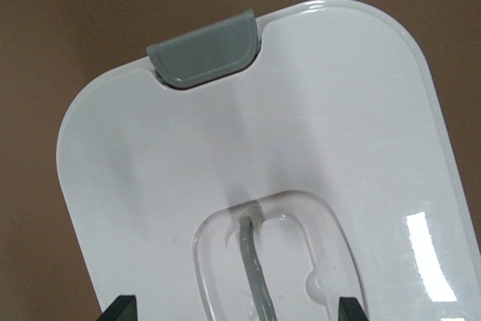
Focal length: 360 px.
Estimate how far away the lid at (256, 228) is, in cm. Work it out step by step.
Physical size ≈ 23.2 cm
Endpoints: (90, 275), (457, 173)
Apparent size = √((457 − 90)² + (275 − 173)²) = 381 px
Depth = focal length × physical size / apparent size = 360 × 23.2 / 381 = 21.9 cm
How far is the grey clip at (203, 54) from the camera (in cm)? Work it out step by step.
Physical size ≈ 6.1 cm
Endpoints: (157, 71), (258, 35)
Apparent size = √((258 − 157)² + (71 − 35)²) = 107 px
Depth = focal length × physical size / apparent size = 360 × 6.1 / 107 = 20.5 cm
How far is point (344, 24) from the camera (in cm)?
19.8
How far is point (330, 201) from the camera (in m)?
0.211
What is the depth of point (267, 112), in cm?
20.7
